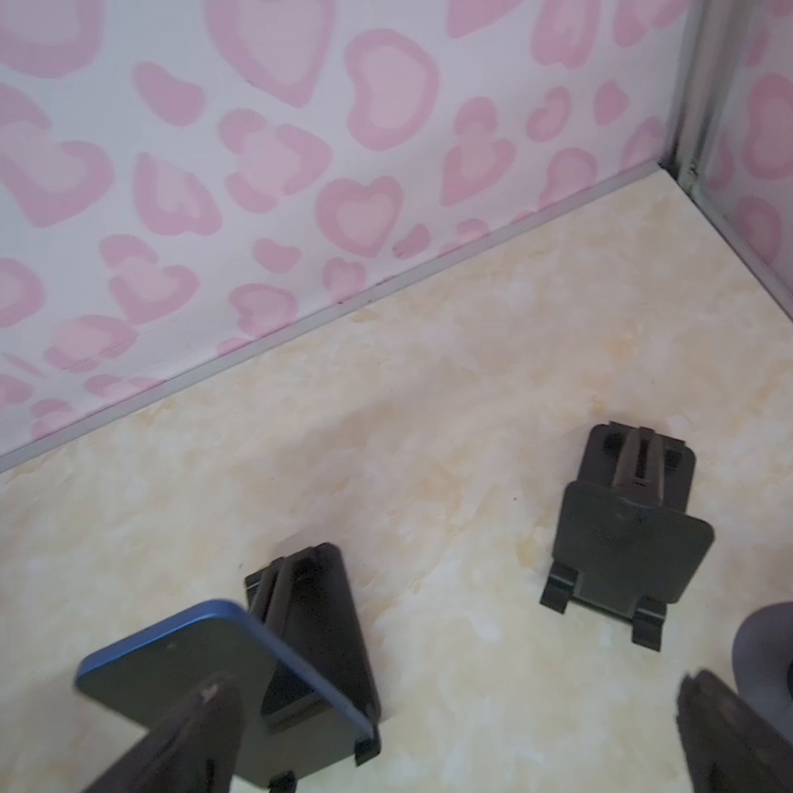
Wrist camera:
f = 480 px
lateral correction for the black folding phone stand at 633,546 ... right
remaining fingertip advance to the black folding phone stand at 633,546 (cm) ... 13
